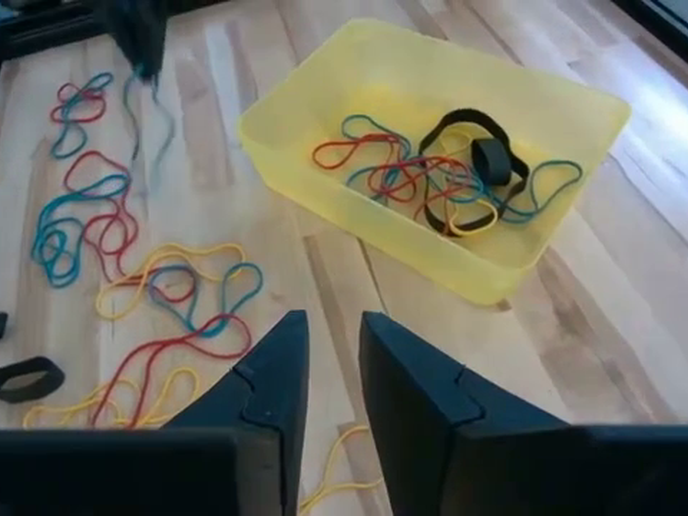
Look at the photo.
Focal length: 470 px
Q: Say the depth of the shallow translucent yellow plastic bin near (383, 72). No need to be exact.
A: About 0.48 m from the camera.
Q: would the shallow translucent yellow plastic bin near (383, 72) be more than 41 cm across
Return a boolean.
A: False
